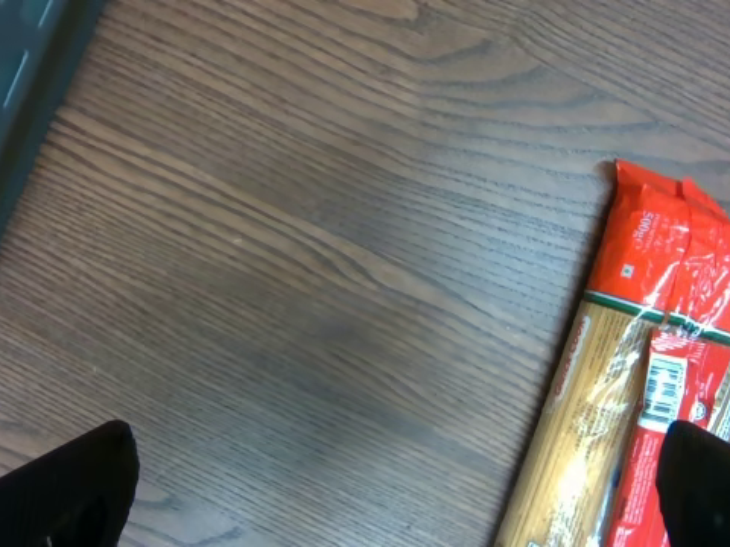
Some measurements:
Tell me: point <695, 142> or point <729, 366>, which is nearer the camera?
point <729, 366>
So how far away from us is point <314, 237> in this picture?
about 254 mm
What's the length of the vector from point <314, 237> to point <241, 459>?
about 122 mm
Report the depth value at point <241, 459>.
about 261 mm
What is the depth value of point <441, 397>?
about 253 mm
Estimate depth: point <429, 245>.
about 250 mm
